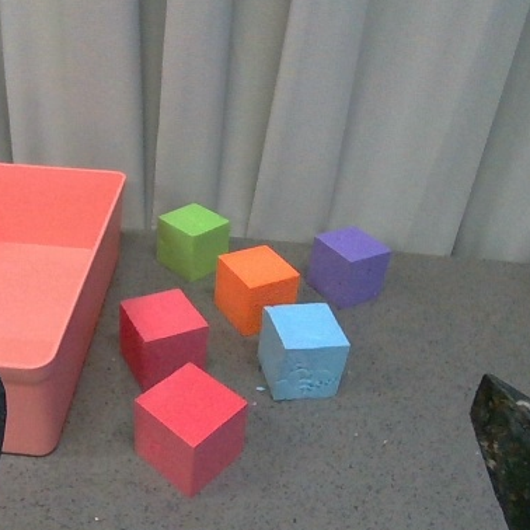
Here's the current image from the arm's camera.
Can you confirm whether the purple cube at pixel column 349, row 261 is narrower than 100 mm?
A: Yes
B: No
A
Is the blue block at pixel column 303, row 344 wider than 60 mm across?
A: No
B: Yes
B
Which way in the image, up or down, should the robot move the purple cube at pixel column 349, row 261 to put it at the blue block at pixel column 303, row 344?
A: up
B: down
B
